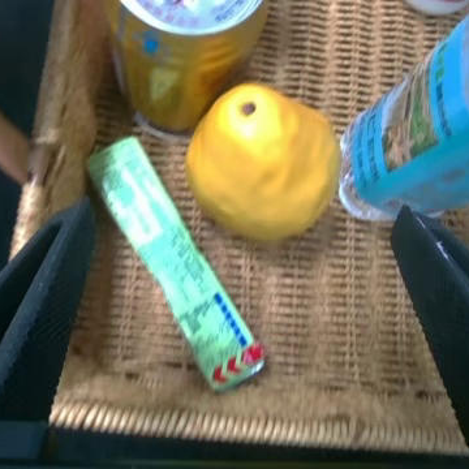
the yellow pear-shaped fruit at pixel (263, 160) width, estimated: 6.5 cm
length estimate for the green-wrapped candy stick at pixel (171, 265): 13.1 cm
true width of the green-wrapped candy stick at pixel (171, 265): 2.4 cm
Euclidean distance the gold can at pixel (185, 54) to the green-wrapped candy stick at pixel (171, 265): 9.2 cm
the gold can at pixel (185, 54) observed depth: 15.6 cm
front-most of the yellow pear-shaped fruit at pixel (263, 160), the green-wrapped candy stick at pixel (171, 265): the yellow pear-shaped fruit
